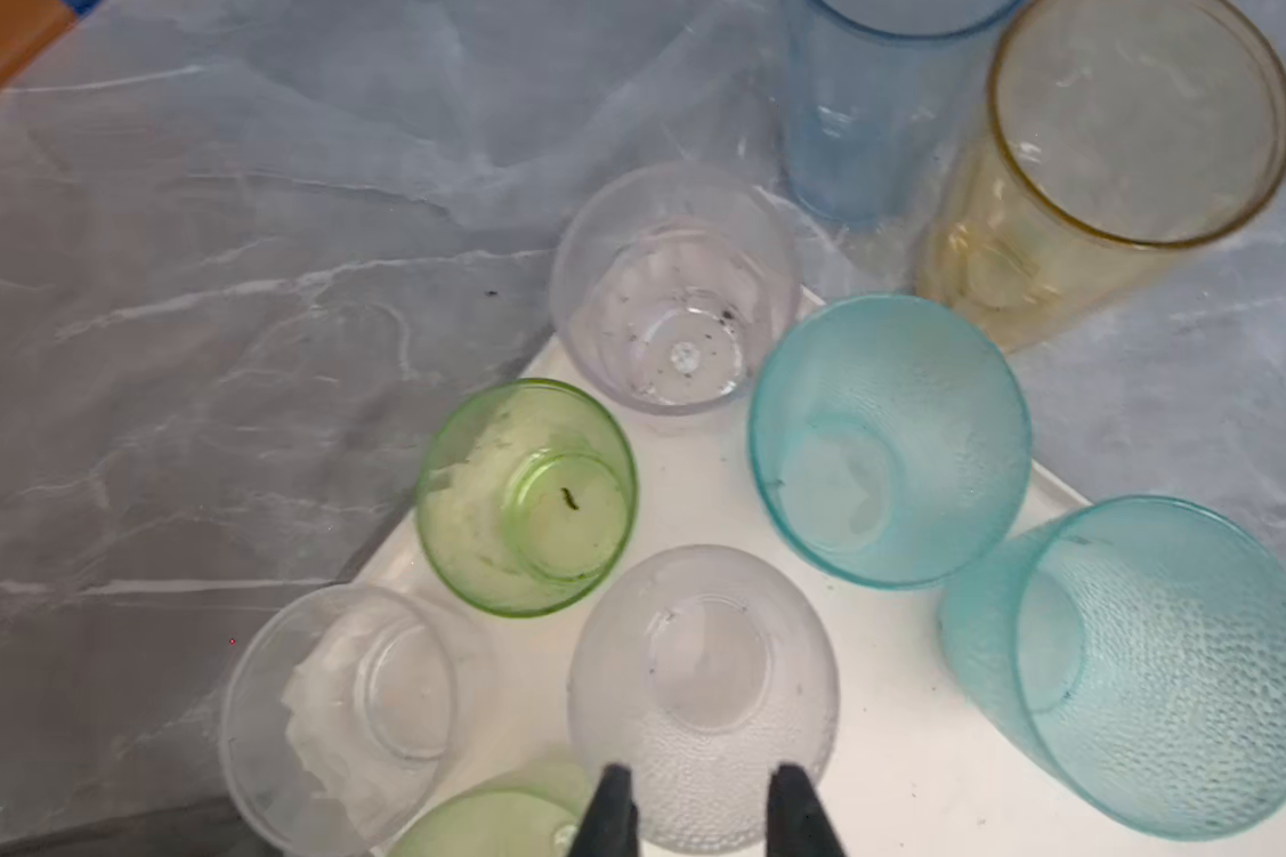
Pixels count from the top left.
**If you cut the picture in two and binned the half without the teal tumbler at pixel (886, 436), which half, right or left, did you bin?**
left

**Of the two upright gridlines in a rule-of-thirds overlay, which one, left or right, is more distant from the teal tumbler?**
left

